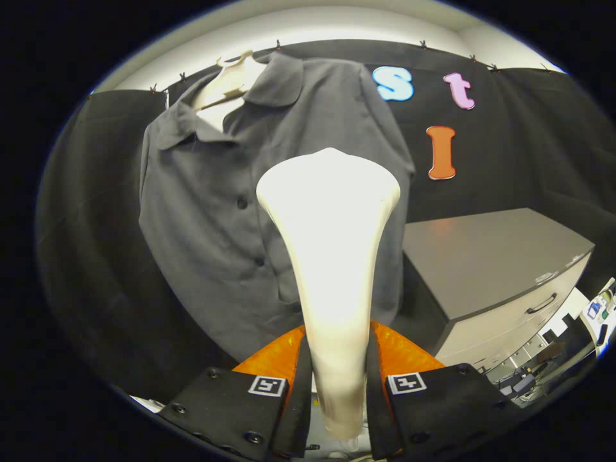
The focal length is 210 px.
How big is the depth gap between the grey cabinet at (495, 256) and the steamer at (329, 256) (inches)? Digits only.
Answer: 7.6
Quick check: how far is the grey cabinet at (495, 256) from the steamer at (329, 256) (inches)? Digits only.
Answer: 16.3
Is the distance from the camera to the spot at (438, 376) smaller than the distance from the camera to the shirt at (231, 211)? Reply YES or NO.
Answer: YES
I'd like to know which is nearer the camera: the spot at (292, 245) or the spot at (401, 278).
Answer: spot at (292, 245)
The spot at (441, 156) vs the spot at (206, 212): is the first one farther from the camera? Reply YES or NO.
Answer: YES
